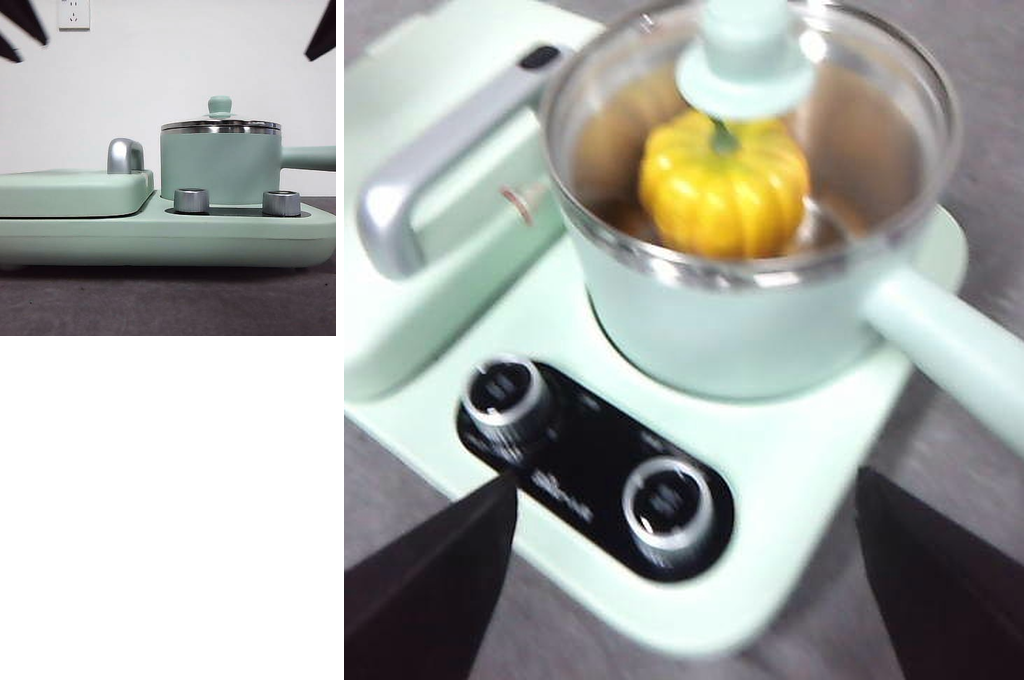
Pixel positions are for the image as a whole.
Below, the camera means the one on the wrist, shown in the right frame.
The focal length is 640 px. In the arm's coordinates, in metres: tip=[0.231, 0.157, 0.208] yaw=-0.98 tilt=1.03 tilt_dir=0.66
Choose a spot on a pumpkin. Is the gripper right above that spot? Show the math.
Pumpkin: pixel (724, 182)
Where the gripper would land: (725, 648)
Offset right in the image ~ 0.009 m
Offset up in the image ~ 0.176 m
Image right, in the arm's axes = (cos(yaw), sin(yaw)) = (cos(-0.98), sin(-0.98)) = (0.557, -0.830)
Image up, in the arm's axes = (-sin(yaw), cos(yaw)) = (0.830, 0.557)
Move = offset right * image right + offset up * image up = 0.009 * (0.557, -0.830) + 0.176 * (0.830, 0.557) = (0.151, 0.091) m
Goal = tip + move = (0.231, 0.157) + (0.151, 0.091) = (0.382, 0.248) m
Distance to move = sqrt(0.151**2 + 0.091**2) = 0.176 m
Lined up (within 0.02 m)? 0.176 >= 0.02, so no
